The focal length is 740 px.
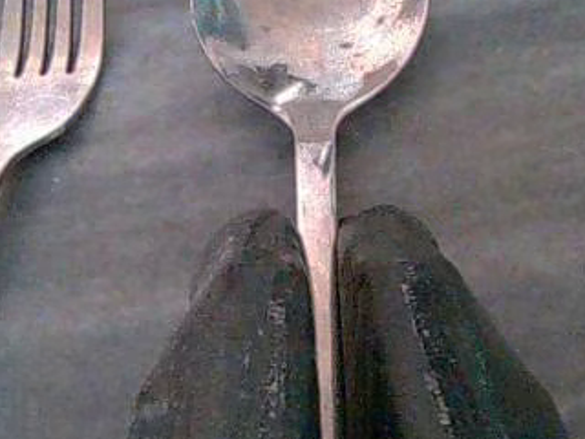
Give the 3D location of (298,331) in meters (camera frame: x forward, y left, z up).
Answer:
(0.074, -0.001, -0.011)

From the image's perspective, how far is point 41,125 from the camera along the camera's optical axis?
12.2 cm

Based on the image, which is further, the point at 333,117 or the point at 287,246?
the point at 333,117

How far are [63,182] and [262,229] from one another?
0.132 ft

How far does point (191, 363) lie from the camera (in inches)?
2.77

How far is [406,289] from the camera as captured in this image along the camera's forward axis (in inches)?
3.17

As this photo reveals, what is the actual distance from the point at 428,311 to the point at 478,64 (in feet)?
0.176

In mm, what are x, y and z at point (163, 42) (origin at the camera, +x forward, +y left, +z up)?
(130, 23, 32)

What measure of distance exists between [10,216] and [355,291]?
6.1cm

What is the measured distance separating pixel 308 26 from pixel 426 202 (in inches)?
1.50

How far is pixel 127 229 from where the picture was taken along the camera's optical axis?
11.1 cm

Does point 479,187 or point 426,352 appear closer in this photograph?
point 426,352

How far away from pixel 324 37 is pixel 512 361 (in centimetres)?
6.5

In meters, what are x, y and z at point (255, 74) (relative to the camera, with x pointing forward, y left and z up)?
(0.120, 0.006, 0.024)

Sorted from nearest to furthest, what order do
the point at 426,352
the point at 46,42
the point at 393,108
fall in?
the point at 426,352 < the point at 393,108 < the point at 46,42

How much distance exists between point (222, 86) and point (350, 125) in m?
0.022

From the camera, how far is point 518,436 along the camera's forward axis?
6.6 cm

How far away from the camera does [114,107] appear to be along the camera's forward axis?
0.125 meters

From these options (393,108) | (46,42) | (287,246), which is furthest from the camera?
(46,42)

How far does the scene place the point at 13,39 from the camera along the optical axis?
13.7 centimetres

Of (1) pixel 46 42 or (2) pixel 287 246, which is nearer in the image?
(2) pixel 287 246

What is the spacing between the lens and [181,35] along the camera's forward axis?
0.425 feet

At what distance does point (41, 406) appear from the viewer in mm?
97
